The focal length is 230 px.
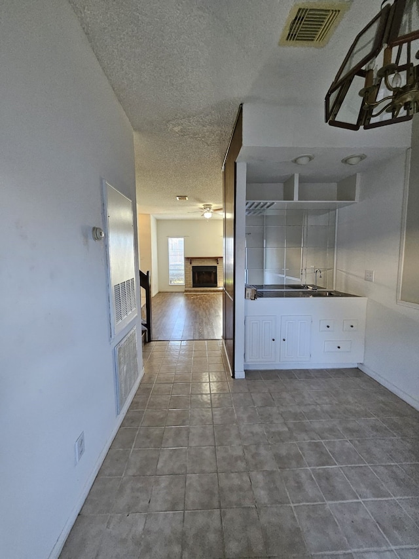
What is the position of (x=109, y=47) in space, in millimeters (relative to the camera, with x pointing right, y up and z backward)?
(-623, 1436, -1403)

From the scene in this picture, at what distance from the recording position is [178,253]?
326 inches

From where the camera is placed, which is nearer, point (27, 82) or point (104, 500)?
point (27, 82)

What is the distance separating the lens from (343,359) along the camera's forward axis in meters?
2.71

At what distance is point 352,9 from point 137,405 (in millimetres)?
3093

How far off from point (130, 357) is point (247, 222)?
91.1 inches

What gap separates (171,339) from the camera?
3.74m

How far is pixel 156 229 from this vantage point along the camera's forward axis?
804 centimetres

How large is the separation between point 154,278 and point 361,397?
638 centimetres

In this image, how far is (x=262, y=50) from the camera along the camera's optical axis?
1.44 meters

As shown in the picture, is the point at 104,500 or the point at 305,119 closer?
the point at 104,500

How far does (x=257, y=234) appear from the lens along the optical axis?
3.29 meters

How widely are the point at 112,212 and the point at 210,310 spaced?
4.11 meters

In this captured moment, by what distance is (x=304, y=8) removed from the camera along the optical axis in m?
1.19

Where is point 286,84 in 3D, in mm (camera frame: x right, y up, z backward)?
(582, 1477, -1715)

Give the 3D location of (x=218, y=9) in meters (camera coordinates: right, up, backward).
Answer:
(0.05, 1.43, -1.20)

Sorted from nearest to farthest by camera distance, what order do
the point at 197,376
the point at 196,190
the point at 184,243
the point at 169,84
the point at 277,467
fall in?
the point at 277,467
the point at 169,84
the point at 197,376
the point at 196,190
the point at 184,243

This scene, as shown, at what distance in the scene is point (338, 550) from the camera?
1039 mm

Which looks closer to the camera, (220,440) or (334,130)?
(220,440)

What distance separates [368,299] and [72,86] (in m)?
3.16

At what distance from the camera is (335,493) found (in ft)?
4.24

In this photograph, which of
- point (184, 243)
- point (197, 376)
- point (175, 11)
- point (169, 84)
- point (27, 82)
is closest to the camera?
point (27, 82)

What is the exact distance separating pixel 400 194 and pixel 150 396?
3108 millimetres
